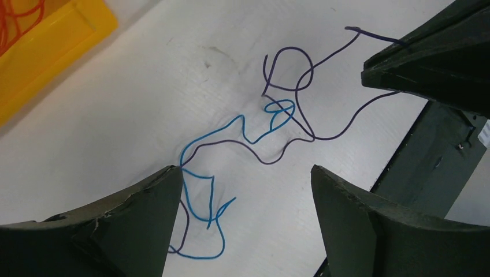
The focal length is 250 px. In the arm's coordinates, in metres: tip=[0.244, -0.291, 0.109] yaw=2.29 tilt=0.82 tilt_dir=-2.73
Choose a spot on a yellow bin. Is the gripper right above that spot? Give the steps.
Yellow bin: at (78, 21)
Spot straight below the gripper: (216, 153)
Gap right in the picture ≈ -0.096 m
Gap up in the picture ≈ 0.094 m
Picture right, in the arm's axes = (cos(yaw), sin(yaw)) = (cos(2.29), sin(2.29)) = (-0.659, 0.752)
Picture up, in the arm's axes = (-sin(yaw), cos(yaw)) = (-0.752, -0.659)
Move = gap right × picture right + gap up × picture up = -0.096 × (-0.659, 0.752) + 0.094 × (-0.752, -0.659) = (-0.007, -0.134) m
Goal = tip + move = (0.244, -0.291) + (-0.007, -0.134) = (0.237, -0.425) m
Length of the move = √((-0.007)² + (-0.134)²) = 0.134 m
Lined up (within 0.02 m)? 0.134 ≥ 0.02, so no
